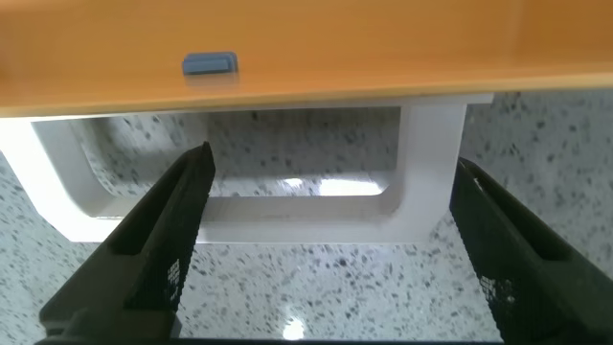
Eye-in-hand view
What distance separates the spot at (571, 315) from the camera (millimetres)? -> About 62 mm
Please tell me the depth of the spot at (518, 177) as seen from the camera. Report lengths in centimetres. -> About 12.9 cm
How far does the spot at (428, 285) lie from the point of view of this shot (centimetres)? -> About 15.6 cm
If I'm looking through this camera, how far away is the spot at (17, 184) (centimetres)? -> About 15.0 cm
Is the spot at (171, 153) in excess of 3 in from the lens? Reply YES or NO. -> YES
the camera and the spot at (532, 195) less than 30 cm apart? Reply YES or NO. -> YES
